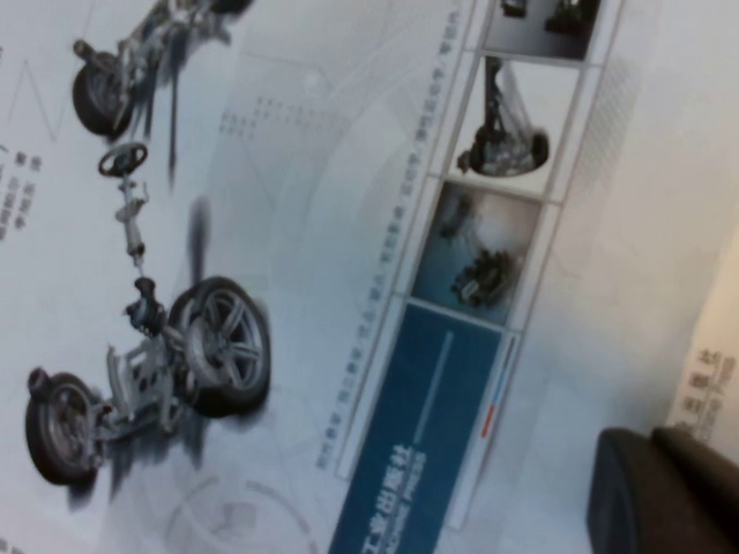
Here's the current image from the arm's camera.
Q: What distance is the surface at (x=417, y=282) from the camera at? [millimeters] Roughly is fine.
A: 161
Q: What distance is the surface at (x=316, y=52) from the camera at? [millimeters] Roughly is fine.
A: 178
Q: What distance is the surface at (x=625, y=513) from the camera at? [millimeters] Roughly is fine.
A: 97
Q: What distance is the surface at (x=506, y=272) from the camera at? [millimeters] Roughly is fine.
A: 152
